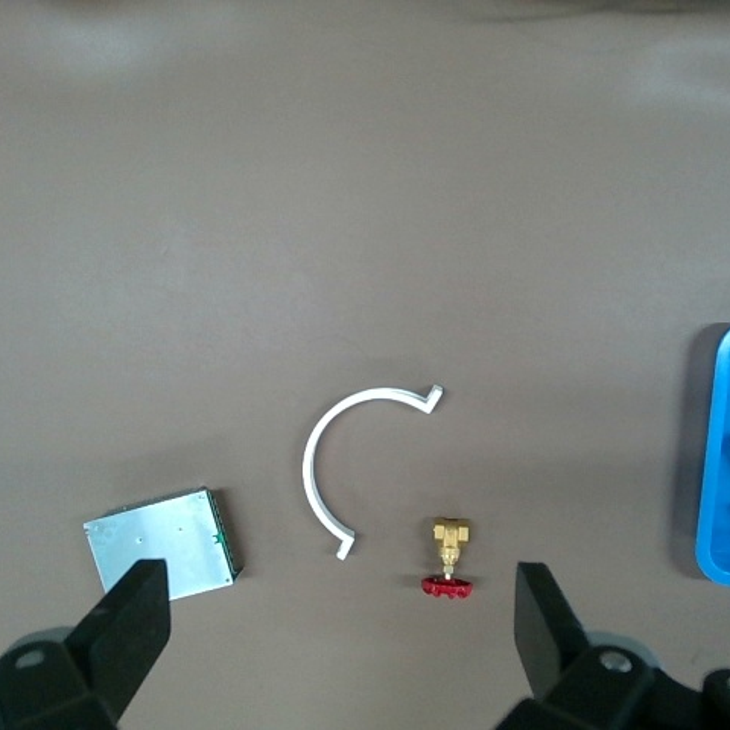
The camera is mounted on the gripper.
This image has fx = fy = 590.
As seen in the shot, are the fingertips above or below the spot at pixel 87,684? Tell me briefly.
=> In the shot, the fingertips are above the spot at pixel 87,684.
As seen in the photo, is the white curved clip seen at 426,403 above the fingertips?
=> Yes.
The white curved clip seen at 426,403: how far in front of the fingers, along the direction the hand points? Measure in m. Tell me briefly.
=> Close to 0.417 m.
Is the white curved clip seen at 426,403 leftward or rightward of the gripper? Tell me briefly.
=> Confirmed: right.
